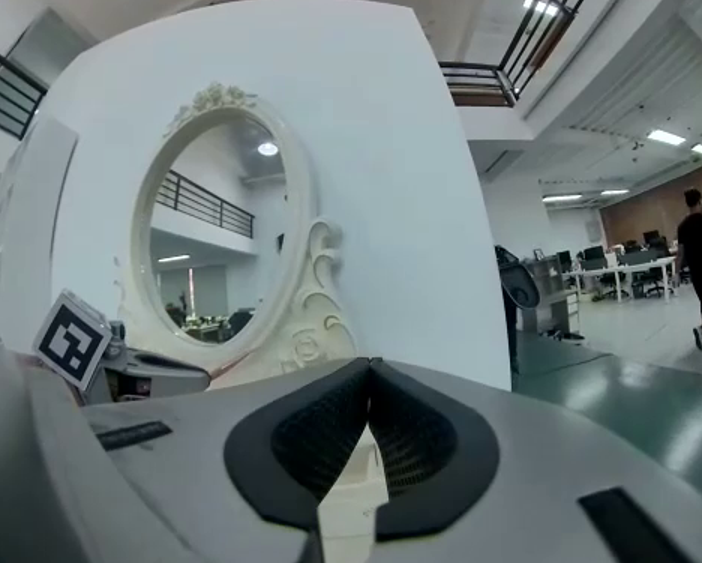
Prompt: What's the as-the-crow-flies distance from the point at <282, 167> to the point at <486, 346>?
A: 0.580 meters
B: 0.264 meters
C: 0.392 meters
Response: A

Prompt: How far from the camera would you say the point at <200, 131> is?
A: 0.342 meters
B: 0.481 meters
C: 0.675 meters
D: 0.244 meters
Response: B

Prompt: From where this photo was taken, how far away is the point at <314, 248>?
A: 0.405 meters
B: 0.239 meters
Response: A

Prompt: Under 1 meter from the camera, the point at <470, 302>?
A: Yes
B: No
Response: A

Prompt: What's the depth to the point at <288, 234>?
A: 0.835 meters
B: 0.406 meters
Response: B

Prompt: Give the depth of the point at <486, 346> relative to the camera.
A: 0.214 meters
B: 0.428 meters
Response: B

